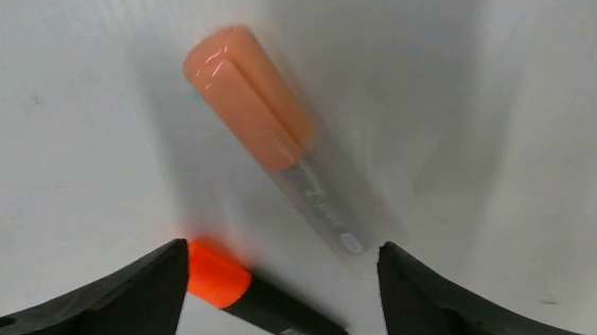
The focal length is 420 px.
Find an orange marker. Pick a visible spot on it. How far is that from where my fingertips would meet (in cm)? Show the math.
Where the fingertips would meet: pixel (281, 247), depth ≈ 14.9 cm
Orange marker: pixel (230, 70), depth ≈ 11.5 cm
Ahead = object depth - fingertip depth = 11.5 - 14.9 = -3.4 cm
Right of the fingertips ≈ -1.3 cm
Down from the fingertips ≈ -5.3 cm
Straight-line distance = √(ahead² + right² + down²) = √((-3.4)² + (-1.3)² + (-5.3)²) = 6.4 cm
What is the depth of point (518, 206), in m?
0.162
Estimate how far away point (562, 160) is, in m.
0.146
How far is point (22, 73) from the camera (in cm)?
14.1
